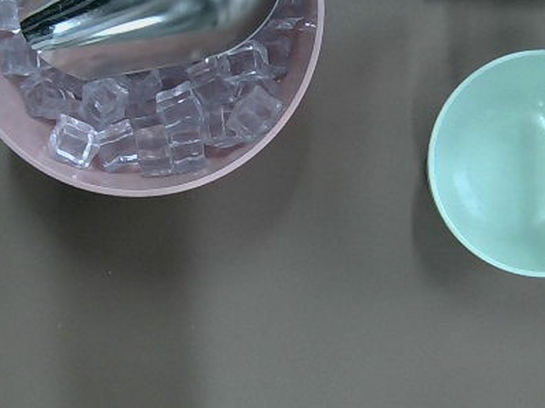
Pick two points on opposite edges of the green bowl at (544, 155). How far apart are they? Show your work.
True size ≈ 13.5 cm
Edge pixels: (542, 51), (542, 275)
Apparent size = 275 − 51 = 224 px
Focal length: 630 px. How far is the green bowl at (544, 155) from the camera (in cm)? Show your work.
Depth = focal length × true size / apparent size = 630 × 13.5 / 224 = 38.0 cm
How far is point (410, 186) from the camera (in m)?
0.428
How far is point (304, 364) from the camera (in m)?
0.425
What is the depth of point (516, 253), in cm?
39.7
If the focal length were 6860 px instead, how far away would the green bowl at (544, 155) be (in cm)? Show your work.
Depth = focal length × true size / apparent size = 6860 × 13.5 / 224 = 413.4 cm
